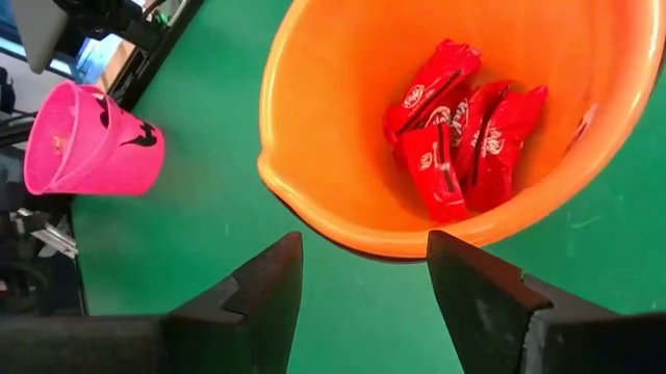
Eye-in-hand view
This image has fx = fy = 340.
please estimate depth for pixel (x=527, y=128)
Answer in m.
Its depth is about 0.217 meters.

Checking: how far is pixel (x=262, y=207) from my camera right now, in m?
Estimated at 0.358 meters.

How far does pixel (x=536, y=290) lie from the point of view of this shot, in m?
Looks like 0.067 meters.

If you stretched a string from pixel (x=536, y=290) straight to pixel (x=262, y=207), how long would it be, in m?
Straight line: 0.315 meters.

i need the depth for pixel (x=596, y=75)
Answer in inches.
That's 5.1 inches.

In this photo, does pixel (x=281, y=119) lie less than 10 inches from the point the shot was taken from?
yes

